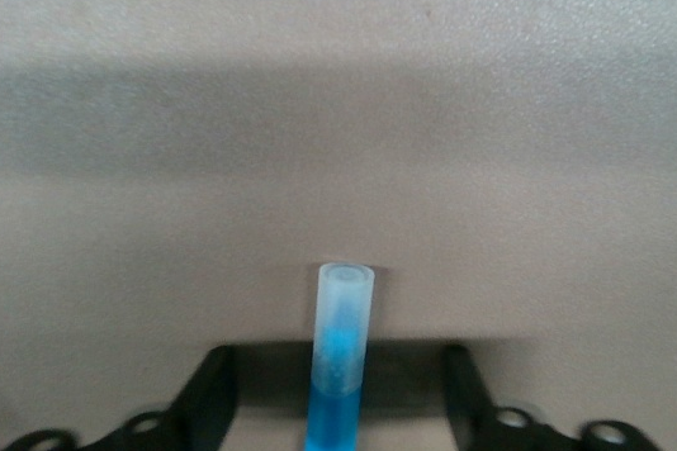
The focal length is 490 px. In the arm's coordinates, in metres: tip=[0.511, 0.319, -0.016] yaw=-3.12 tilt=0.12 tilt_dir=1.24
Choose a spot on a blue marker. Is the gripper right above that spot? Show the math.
Blue marker: pixel (345, 312)
Going straight down, the gripper lands at: (339, 364)
Error right in the picture: about 0.005 m
Error up in the picture: about 0.031 m
Picture right, in the arm's axes = (cos(yaw), sin(yaw)) = (cos(-3.12), sin(-3.12)) = (-1.000, -0.022)
Picture up, in the arm's axes = (-sin(yaw), cos(yaw)) = (0.022, -1.000)
Move = error right * picture right + error up * picture up = 0.005 * (-1.000, -0.022) + 0.031 * (0.022, -1.000) = (-0.004, -0.031) m
Goal = tip + move = (0.511, 0.319) + (-0.004, -0.031) = (0.507, 0.288) m
Length of the move = sqrt((-0.004)^2 + (-0.031)^2) = 0.031 m
Lined up (within 0.02 m)? 0.031 >= 0.02, so no
